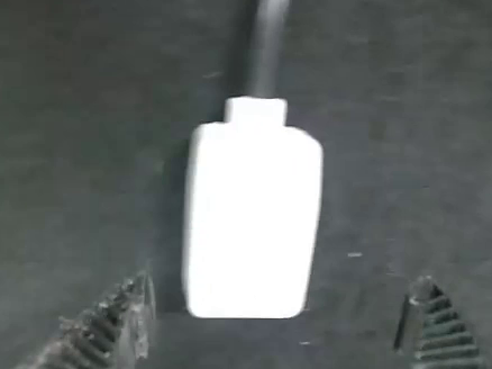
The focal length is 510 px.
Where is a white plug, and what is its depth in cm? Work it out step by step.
Location: (252, 217)
Edge pixels: (247, 317), (257, 98)
Size in pixels = √((257 - 247)² + (317 - 98)²) = 219 px
Physical size ≈ 5.6 cm
Depth = focal length · physical size / size in pixels = 510 · 5.6 / 219 = 13.0 cm
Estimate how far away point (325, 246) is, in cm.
15.1
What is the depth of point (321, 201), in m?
0.15
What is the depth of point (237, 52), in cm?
12.8
